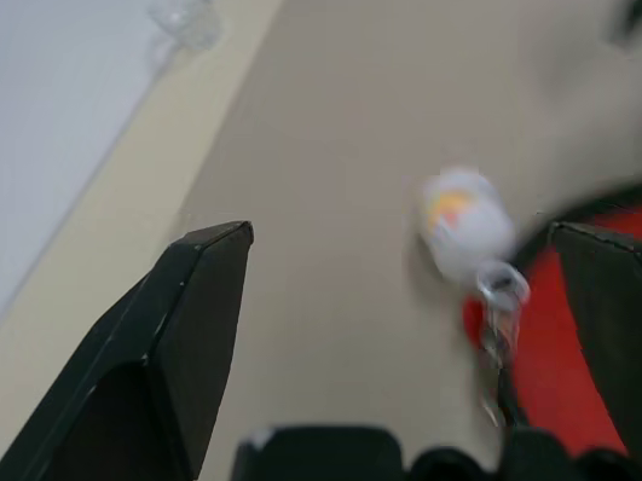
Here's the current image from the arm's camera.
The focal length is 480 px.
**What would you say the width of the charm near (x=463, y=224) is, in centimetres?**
Edge to edge, the charm near (x=463, y=224) spans 4.6 cm.

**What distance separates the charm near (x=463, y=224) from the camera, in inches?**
In camera coordinates, the charm near (x=463, y=224) has a depth of 9.4 in.

